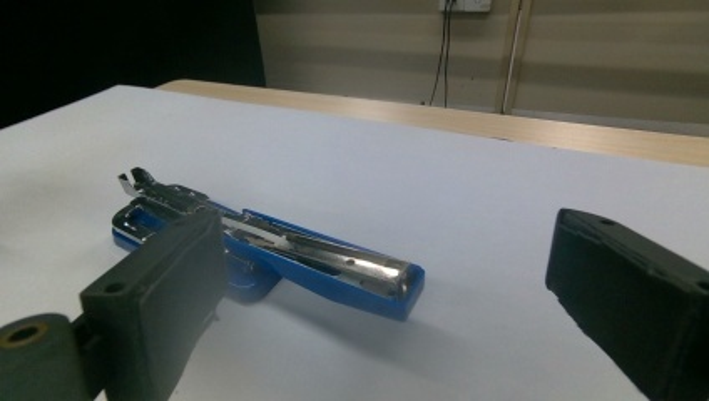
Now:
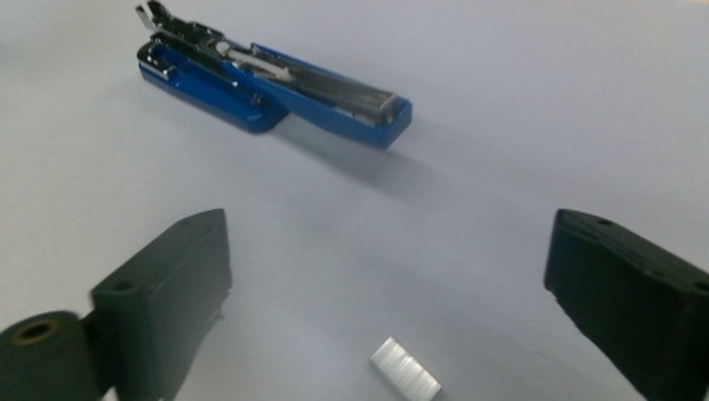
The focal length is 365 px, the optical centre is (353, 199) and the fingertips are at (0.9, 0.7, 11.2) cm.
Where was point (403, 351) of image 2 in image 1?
out of view
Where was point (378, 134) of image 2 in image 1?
[394, 305]
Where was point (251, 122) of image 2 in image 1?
[243, 291]
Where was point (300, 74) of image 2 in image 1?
[298, 241]
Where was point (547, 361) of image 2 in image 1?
out of view
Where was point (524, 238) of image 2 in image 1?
out of view
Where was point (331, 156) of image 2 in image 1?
[334, 325]
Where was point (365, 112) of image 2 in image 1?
[375, 281]
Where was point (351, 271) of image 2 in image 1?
out of view
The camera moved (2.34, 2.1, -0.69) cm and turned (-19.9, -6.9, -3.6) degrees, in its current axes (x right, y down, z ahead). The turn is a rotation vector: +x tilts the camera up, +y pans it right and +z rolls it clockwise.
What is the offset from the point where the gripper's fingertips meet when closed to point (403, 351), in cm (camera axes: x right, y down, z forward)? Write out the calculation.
Same point in image 1: out of view, so can't triangulate
Depth by eye ≈ 13.8 cm
Right of the camera = (x − centre x) × depth ÷ focal length = (403 − 353) × 13.8 ÷ 365 = 1.9 cm
Down from the camera = (y − centre y) × depth ÷ focal length = (351 − 199) × 13.8 ÷ 365 = 5.7 cm
From the fingertips = (right, down, depth) − fingertips = (1.9, 5.7, 13.8) − (0.9, 0.7, 11.2) = (1.0, 5.0, 2.6) cm
Between the fingers? no
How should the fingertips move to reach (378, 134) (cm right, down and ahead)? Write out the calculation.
Same point in image 1: (394, 305)
Lens distortion: small
With the camera's turn undone = (394, 305) rotated by (19.9, 6.9, 3.6) degrees = (434, 180)
Parallax in x = 434 − 378 = 56 px
Pixels from centre = 434 − 353 = 81 px
Depth = (focal length × move right − pixels from centre × move ahead) ÷ parallax = (365 × 2.34 − 81 × (-0.69)) ÷ 56 = (854.1 − (-55.89)) ÷ 56 = 909.99 ÷ 56 = 16.2 cm
Right of the camera = (x − centre x) × depth ÷ focal length = (378 − 353) × 16.2 ÷ 365 = 1.1 cm
Down from the camera = (y − centre y) × depth ÷ focal length = (134 − 199) × 16.2 ÷ 365 = -2.9 cm
From the fingertips = (right, down, depth) − fingertips = (1.1, -2.9, 16.2) − (0.9, 0.7, 11.2) = (0.2, -3.6, 5.0) cm
Between the fingers? no
